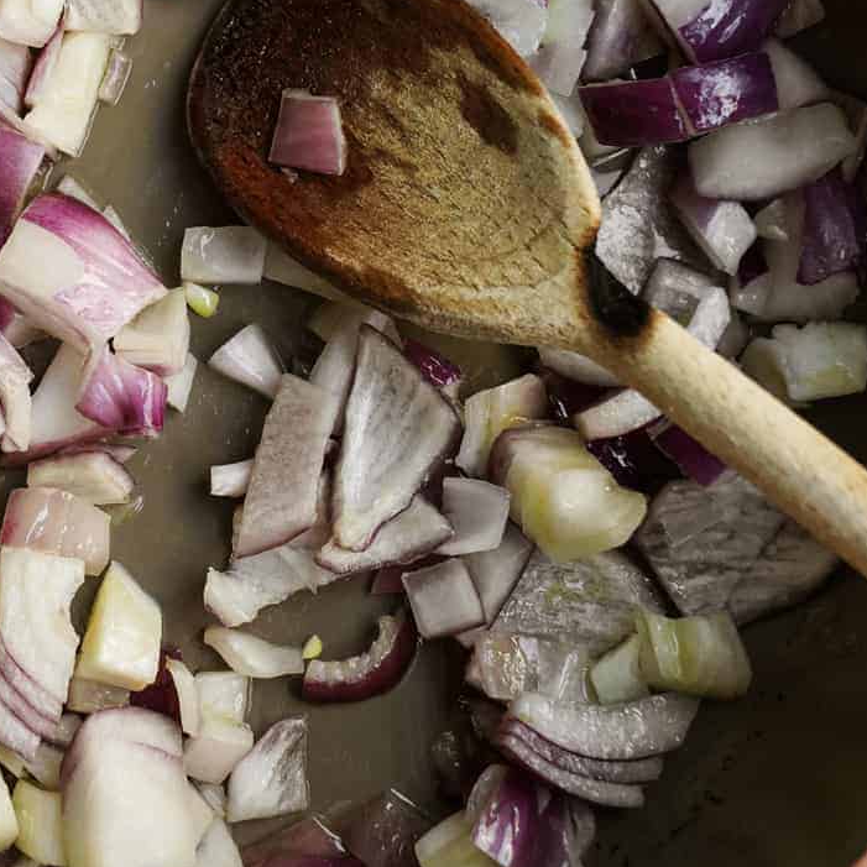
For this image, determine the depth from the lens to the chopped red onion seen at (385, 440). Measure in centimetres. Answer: 39.5
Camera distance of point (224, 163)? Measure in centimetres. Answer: 39.8
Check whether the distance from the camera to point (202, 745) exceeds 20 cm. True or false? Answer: True
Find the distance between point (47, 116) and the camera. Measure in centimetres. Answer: 40.2
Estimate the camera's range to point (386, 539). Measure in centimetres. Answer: 39.5
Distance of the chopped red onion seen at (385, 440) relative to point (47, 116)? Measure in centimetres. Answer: 7.3
